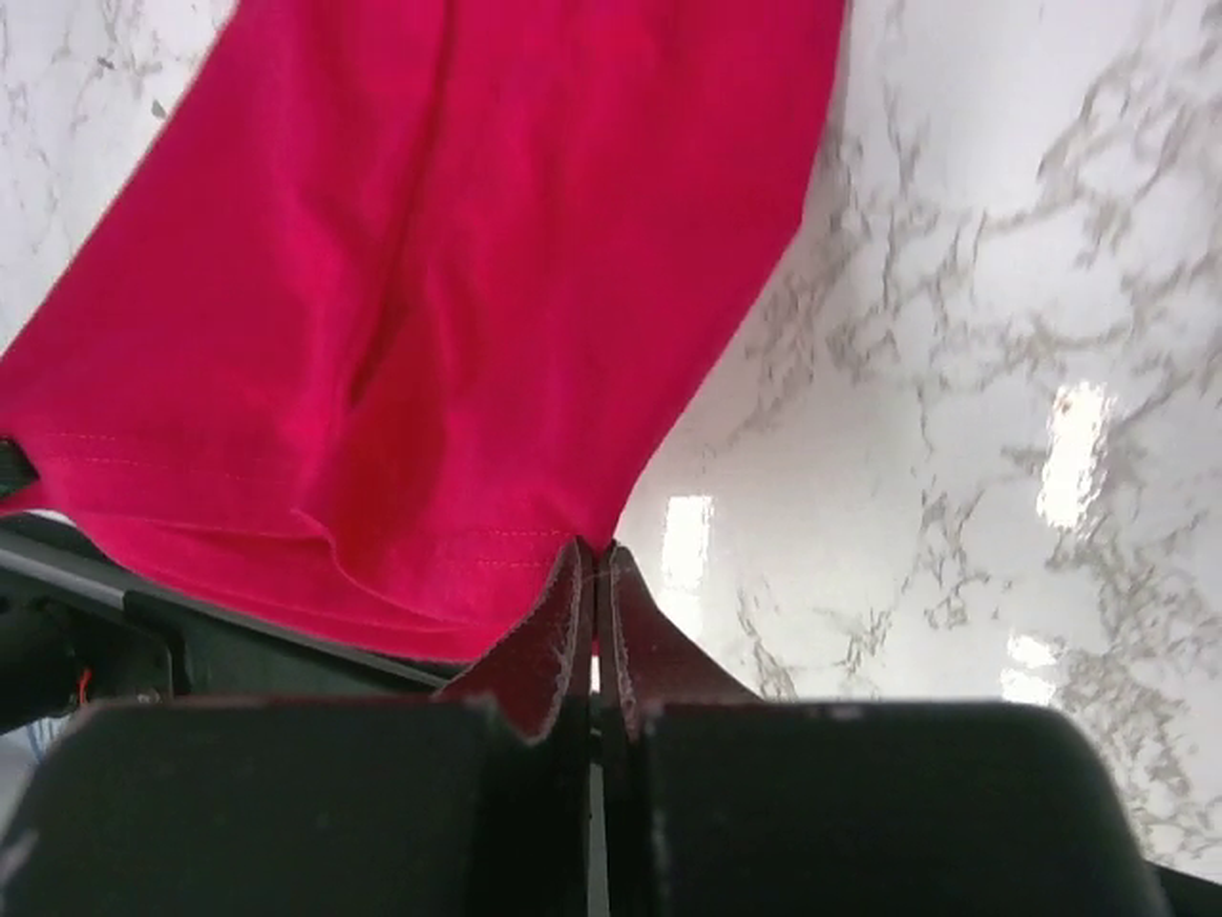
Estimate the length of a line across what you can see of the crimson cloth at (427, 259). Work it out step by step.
True size ~ 18.1 cm
Edges: (178, 109), (679, 411)
Size in the image = sqrt((679 - 178)**2 + (411 - 109)**2) = 585 px
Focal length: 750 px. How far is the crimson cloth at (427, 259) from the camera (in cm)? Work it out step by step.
Depth = focal length * true size / size in the image = 750 * 18.1 / 585 = 23.2 cm
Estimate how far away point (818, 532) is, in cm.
24.1
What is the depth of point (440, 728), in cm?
3.3
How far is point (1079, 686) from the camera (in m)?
0.215
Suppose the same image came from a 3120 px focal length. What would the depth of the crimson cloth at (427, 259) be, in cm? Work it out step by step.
Depth = focal length * true size / size in the image = 3120 * 18.1 / 585 = 96.5 cm
